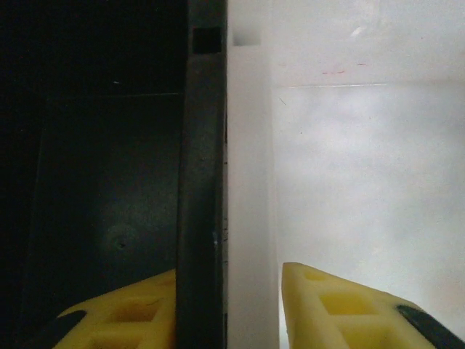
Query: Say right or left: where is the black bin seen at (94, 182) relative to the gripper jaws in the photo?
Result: Left.
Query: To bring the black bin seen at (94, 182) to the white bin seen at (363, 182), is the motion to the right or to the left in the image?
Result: Right.
